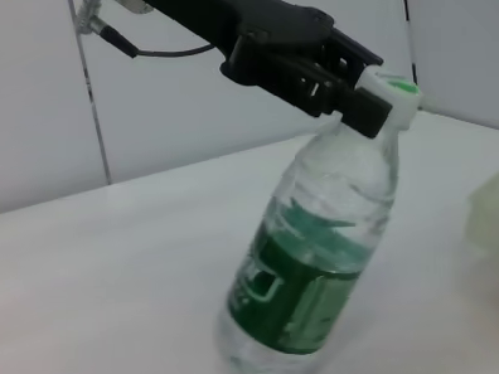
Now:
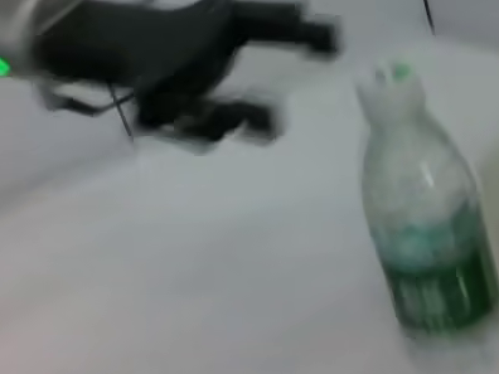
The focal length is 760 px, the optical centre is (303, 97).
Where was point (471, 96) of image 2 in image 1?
[459, 172]
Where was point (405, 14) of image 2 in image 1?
hidden
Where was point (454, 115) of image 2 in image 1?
[441, 184]
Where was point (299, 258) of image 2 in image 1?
hidden
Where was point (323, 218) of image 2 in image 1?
hidden
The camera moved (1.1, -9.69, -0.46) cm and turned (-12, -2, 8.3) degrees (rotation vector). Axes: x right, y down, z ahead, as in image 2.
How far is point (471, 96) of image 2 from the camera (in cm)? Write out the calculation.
Match in image 1: (459, 172)
Lens distortion: small
Without the rotation = (459, 172) rotated by (12, 2, -8.3) degrees = (485, -13)
Parallax in y = -13 - 96 = -109 px
Pixels from centre = -13 - 97 = -110 px
Depth = (focal length · move down - pixels from centre · move ahead) / parallax = (760 · (-9.69) - (-110) · (-0.46)) / (-109) = (-7364.4 - 50.6) / (-109) = -7415 / (-109) = 68.0 cm
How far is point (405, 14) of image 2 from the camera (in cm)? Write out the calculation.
Match in image 1: hidden, so can't triangulate
Depth ≈ 93.7 cm
